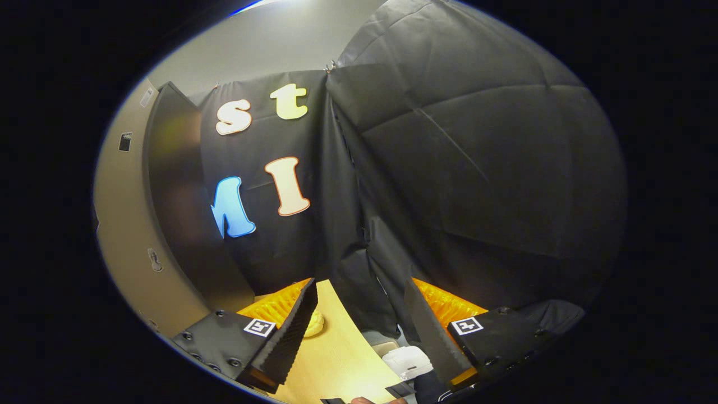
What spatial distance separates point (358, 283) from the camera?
989mm

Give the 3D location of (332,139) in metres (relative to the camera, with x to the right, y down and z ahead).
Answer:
(-0.151, -0.411, 0.906)

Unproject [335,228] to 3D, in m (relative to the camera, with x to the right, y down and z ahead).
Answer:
(-0.136, 0.143, 0.983)

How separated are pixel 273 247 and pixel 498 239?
92.4cm

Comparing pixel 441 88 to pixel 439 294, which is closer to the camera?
pixel 439 294

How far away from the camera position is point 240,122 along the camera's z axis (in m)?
0.66

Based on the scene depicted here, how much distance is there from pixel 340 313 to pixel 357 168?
766 millimetres

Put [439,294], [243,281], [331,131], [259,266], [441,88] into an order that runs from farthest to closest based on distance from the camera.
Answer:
[331,131]
[259,266]
[243,281]
[441,88]
[439,294]

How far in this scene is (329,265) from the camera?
102.1cm

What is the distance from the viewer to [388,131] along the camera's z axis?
522 millimetres

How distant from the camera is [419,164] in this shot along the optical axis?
465 millimetres

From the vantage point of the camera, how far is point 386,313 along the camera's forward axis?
91.8 cm

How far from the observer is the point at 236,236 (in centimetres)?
69.0

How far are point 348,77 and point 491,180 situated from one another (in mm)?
771

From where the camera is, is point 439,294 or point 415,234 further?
point 415,234

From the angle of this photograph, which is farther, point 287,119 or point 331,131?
point 331,131

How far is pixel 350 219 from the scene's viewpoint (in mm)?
973

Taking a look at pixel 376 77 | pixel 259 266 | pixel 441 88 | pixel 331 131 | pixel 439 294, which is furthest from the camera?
pixel 331 131

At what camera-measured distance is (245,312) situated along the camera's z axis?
0.07 metres

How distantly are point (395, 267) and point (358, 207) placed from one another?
16.42 inches

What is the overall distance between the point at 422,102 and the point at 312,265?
3.275 feet

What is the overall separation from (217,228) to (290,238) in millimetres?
430

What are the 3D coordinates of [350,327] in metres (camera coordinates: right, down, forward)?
(-0.036, 0.505, 0.515)
